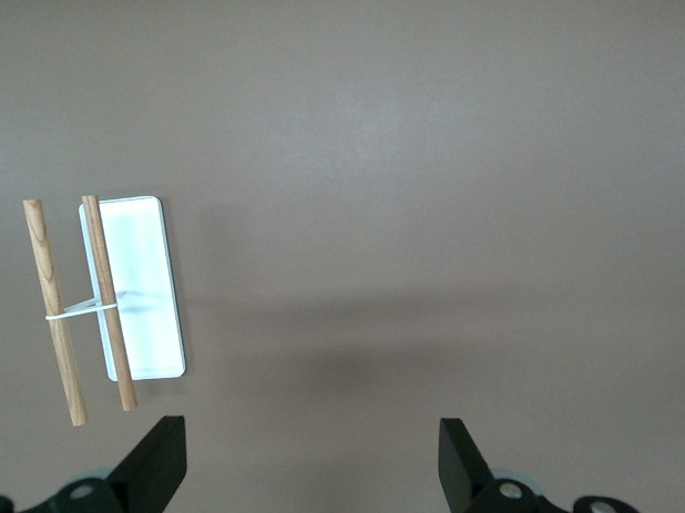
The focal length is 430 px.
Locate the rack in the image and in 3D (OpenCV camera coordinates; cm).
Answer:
[106, 304], at (-25.0, 5.1, 45.3)

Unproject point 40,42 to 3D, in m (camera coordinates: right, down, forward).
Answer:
(-0.367, -0.260, 0.523)

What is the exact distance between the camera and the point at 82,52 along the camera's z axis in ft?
1.71

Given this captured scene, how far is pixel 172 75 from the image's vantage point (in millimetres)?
518

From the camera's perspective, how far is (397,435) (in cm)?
56.3

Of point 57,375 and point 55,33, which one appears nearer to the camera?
point 55,33

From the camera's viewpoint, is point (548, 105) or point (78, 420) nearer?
point (78, 420)

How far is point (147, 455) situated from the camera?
0.12m

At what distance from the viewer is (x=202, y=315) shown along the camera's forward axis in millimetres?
557

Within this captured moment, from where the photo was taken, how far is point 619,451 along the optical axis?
0.55 m

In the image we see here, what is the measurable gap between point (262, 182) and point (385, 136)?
0.521 feet

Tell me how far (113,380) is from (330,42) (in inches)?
20.37

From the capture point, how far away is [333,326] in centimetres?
54.8

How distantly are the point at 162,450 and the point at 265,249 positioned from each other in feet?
1.37

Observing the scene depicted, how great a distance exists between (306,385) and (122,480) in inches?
18.19

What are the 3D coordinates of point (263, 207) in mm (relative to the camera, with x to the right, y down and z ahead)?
(-98, -60, 533)

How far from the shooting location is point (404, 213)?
1.717 feet

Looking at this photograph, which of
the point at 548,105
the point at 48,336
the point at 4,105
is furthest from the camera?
the point at 48,336
